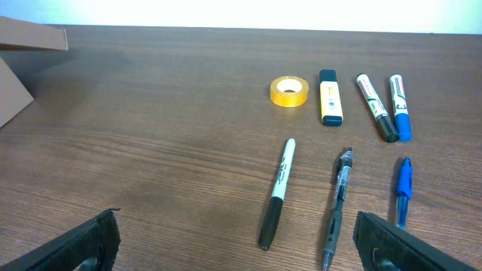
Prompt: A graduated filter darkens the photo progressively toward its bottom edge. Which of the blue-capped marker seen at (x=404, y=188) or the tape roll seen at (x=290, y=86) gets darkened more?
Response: the blue-capped marker

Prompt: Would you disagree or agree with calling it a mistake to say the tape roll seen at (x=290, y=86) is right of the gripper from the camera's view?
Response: disagree

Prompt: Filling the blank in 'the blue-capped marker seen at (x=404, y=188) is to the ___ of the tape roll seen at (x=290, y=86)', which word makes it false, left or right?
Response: left

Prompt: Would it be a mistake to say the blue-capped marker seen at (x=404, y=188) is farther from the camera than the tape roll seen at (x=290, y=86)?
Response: yes

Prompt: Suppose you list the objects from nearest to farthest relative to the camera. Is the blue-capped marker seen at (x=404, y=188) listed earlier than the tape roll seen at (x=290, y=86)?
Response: yes

